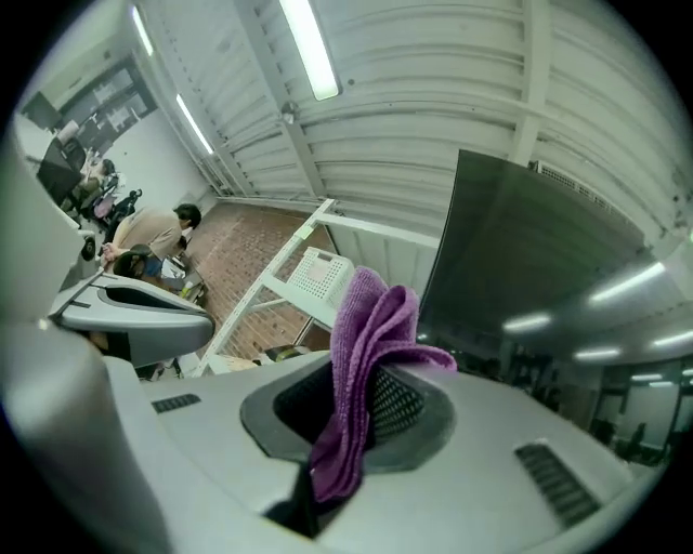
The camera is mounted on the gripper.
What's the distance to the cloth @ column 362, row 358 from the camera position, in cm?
8.6 cm
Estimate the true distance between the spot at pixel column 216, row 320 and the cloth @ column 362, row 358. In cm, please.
205.7 cm
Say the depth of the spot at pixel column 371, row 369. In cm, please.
8.6 cm
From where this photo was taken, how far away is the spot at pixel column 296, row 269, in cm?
71.4 cm
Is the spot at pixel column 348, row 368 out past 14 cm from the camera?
no
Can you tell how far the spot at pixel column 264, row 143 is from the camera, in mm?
1829 mm
